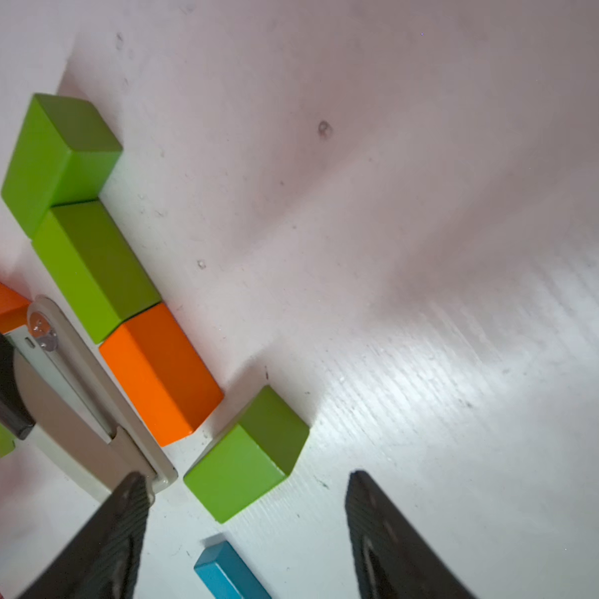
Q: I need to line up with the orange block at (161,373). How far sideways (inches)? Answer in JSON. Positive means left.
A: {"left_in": 1.8}
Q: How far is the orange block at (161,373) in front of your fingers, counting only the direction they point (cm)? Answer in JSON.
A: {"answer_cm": 6.7}
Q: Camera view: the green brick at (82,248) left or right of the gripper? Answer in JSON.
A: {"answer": "left"}
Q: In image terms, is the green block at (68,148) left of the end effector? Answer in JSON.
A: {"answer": true}
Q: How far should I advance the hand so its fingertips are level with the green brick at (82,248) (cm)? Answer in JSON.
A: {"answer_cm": 9.1}
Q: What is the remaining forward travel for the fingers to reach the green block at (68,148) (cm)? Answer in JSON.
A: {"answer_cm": 8.8}
